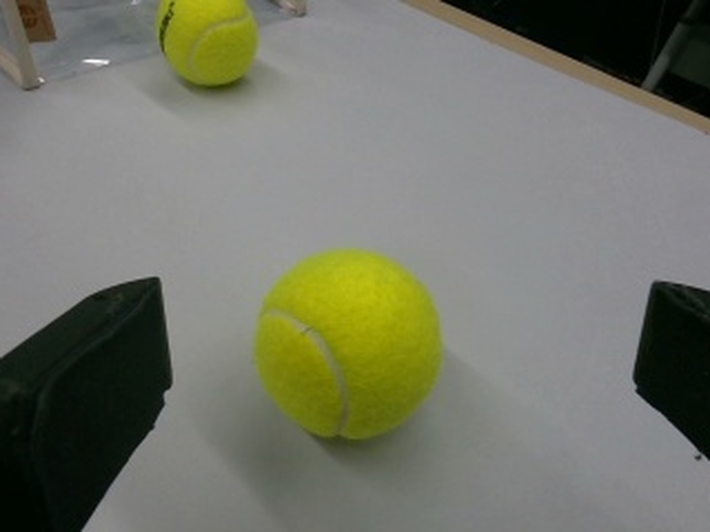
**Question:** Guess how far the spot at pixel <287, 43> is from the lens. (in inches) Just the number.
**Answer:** 15.9

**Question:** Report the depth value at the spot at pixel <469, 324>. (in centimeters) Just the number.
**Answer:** 22.4

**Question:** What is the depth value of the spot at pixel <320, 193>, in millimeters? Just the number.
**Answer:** 277

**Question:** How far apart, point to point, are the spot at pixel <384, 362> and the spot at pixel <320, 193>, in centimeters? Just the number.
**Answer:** 15.4

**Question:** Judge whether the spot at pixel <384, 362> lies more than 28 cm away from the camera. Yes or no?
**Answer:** No.

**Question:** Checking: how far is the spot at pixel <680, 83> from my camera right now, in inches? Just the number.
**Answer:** 55.6

